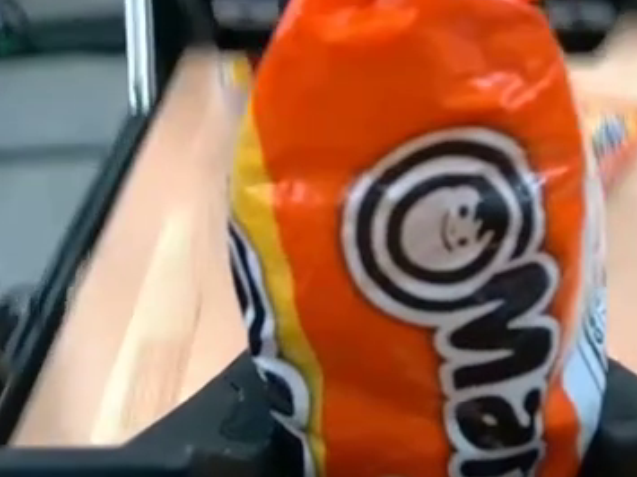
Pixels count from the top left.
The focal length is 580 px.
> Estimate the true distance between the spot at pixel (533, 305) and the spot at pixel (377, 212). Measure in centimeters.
1.9cm
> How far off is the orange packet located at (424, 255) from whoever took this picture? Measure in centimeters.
5.7cm
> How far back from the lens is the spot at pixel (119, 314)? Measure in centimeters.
38.3cm
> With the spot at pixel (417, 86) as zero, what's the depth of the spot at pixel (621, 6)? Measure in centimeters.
19.2cm
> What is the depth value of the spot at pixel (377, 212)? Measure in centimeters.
5.7cm
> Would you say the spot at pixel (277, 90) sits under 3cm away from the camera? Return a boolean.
false
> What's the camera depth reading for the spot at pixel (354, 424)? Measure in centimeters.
6.3cm
